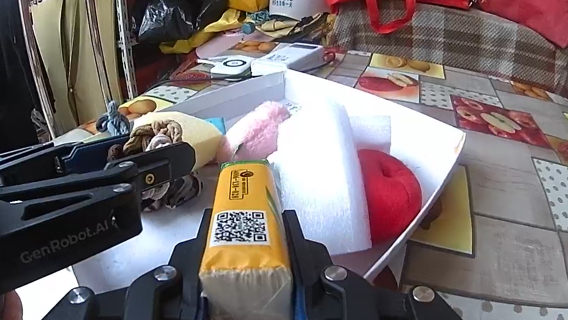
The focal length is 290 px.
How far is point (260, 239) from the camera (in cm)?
8.7
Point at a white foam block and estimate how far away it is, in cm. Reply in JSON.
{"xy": [315, 161], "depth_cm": 16.0}
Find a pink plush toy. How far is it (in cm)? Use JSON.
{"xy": [251, 140], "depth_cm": 22.1}
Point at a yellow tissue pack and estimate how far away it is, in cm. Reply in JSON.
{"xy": [246, 277], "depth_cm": 7.5}
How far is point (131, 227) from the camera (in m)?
0.094
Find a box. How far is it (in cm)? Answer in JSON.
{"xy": [423, 142], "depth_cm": 24.8}
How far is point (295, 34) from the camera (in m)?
0.804
